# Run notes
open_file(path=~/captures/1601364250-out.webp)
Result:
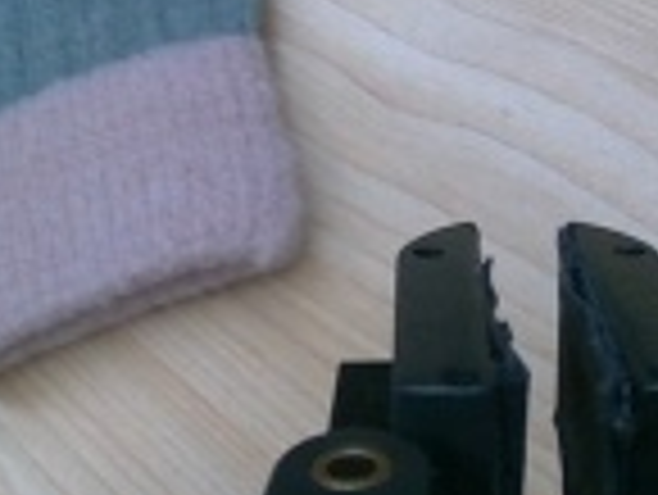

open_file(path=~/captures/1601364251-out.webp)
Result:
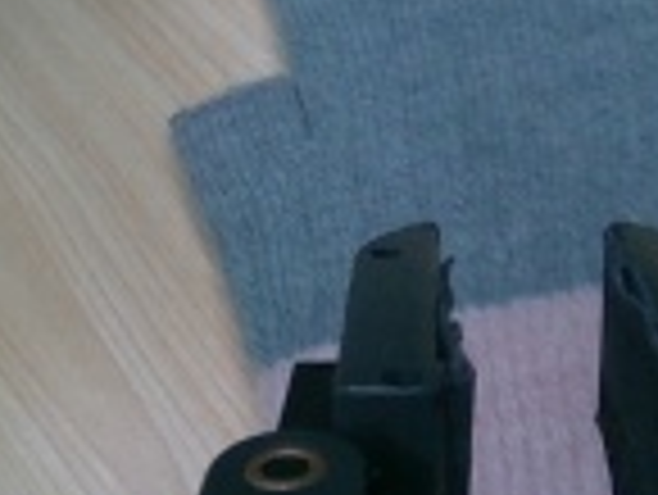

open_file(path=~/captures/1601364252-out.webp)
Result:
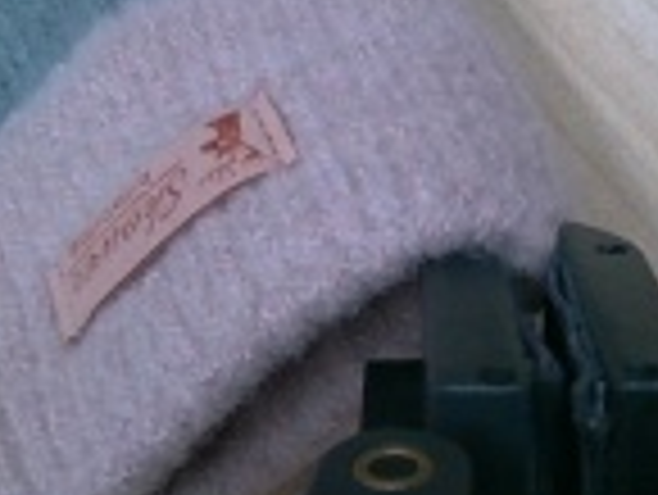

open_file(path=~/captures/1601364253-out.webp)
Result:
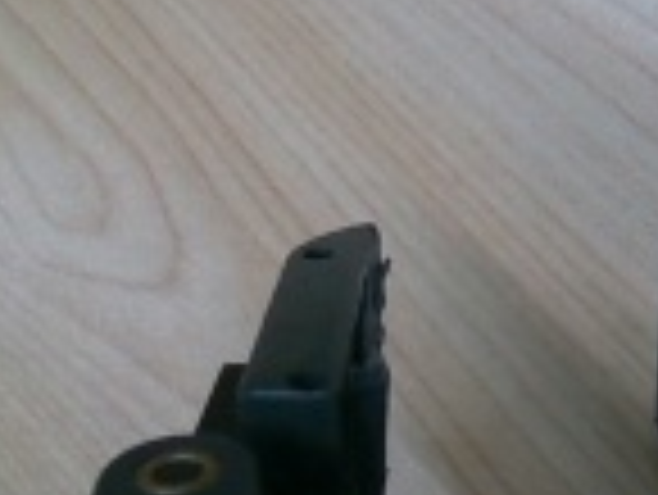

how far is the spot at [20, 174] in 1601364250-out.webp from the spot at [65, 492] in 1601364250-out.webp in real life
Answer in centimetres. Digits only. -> 6.2
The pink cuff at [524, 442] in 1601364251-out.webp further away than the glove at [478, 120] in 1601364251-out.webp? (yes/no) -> No.
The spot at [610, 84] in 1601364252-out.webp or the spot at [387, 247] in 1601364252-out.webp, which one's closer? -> spot at [387, 247] in 1601364252-out.webp
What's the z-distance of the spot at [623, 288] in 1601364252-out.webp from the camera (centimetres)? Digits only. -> 8.7
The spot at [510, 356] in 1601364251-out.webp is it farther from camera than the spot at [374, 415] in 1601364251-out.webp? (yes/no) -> Yes.
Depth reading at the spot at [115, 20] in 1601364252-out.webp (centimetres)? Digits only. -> 14.0
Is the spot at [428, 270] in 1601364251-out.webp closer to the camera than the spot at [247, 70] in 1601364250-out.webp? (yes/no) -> Yes.
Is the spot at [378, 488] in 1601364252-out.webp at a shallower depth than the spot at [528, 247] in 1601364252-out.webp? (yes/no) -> Yes.
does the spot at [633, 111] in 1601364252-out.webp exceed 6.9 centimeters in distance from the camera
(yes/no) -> Yes.
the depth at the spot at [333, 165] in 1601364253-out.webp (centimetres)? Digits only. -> 13.2
